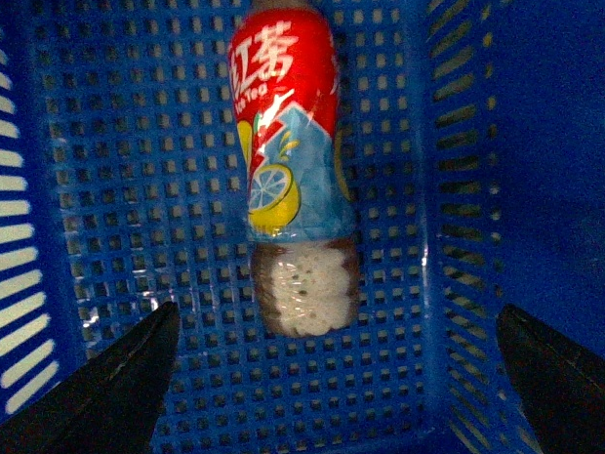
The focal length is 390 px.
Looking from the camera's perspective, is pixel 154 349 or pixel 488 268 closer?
pixel 154 349

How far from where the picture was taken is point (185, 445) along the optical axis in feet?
0.879

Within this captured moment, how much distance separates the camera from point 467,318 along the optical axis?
25.1 centimetres

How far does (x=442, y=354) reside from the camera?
0.278m

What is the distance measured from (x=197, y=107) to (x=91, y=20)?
0.080 meters

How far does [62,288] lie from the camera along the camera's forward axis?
0.241m

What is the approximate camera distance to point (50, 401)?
66 mm

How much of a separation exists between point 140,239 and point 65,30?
0.434 ft

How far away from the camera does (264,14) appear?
0.203 metres

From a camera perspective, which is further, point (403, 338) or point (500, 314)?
point (403, 338)

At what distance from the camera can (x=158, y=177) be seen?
0.810 ft

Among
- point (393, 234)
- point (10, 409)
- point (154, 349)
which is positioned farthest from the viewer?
point (393, 234)

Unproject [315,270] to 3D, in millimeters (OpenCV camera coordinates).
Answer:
(7, 24, 209)

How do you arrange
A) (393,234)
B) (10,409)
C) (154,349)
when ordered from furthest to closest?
(393,234)
(10,409)
(154,349)

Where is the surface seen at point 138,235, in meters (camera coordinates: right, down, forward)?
(-0.106, 0.006, 0.249)

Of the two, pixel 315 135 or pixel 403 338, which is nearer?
pixel 315 135

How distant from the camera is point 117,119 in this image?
0.241m

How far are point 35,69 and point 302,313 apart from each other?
21.2 cm

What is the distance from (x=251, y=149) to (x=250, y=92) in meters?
0.030

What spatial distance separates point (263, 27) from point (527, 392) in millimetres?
195

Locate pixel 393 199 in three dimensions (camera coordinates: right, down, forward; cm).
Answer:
(6.2, -1.9, 26.7)

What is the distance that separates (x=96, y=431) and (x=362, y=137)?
0.227m

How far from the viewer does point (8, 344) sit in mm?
197
